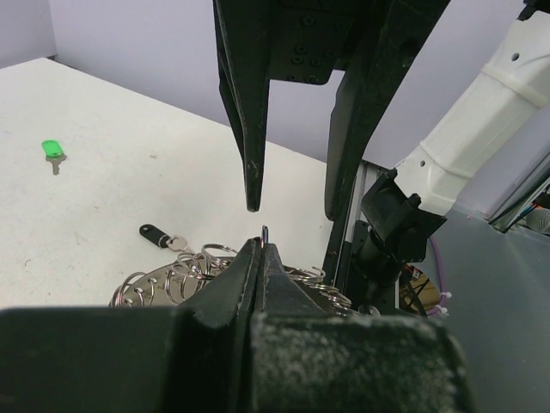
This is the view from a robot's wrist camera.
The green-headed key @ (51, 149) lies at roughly 51 cm from the camera.
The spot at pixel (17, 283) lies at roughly 35 cm from the camera.
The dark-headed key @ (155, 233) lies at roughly 44 cm from the camera.
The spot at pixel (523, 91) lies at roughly 29 cm from the camera.
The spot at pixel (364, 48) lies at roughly 13 cm from the camera.
